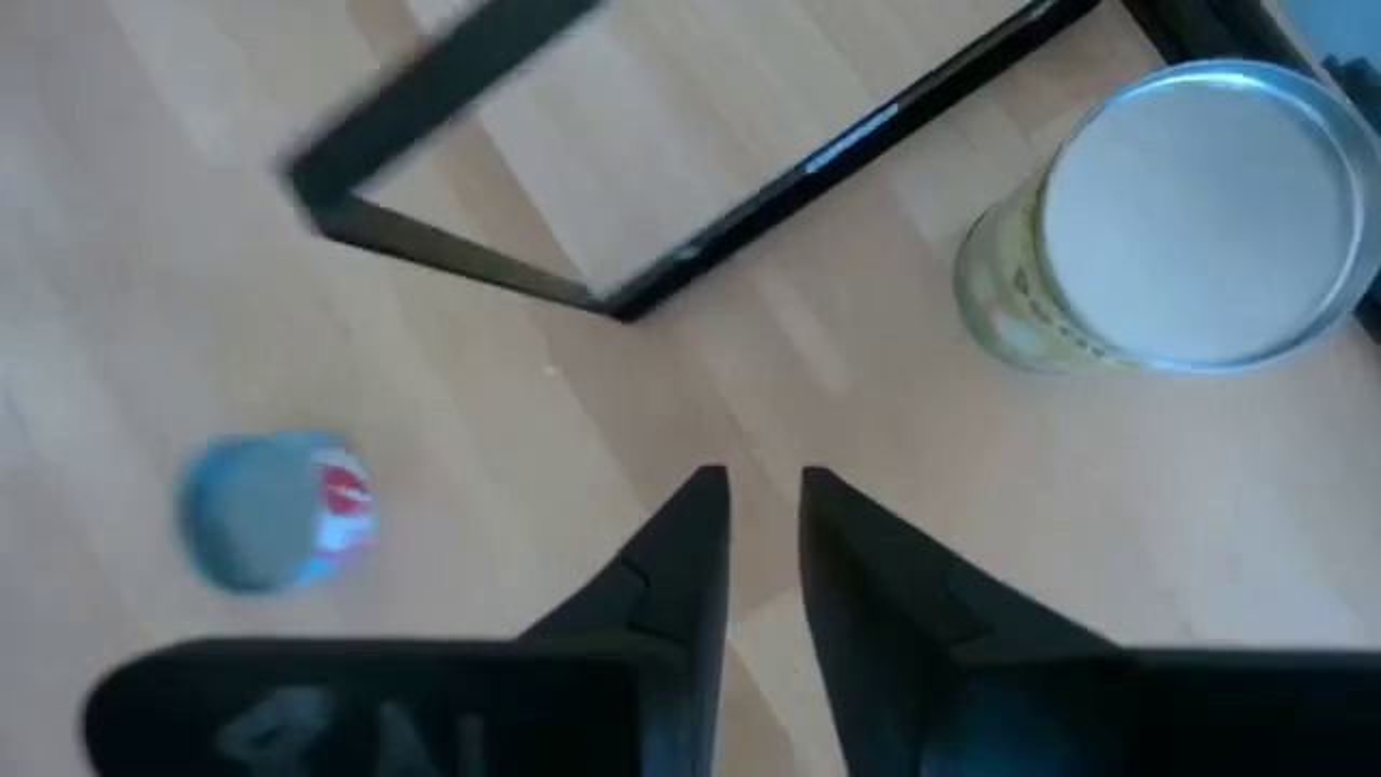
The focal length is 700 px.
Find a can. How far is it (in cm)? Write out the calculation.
Location: (1177, 255)
Opposite edges: (1167, 70), (1167, 370)
Apparent span = 370 - 70 = 300 px
Actual span ≈ 6.5 cm
Distance = focal length × actual span / apparent span = 700 × 6.5 / 300 = 15.2 cm
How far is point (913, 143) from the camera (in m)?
0.255
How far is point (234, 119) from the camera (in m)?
0.307
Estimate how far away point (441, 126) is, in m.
0.096
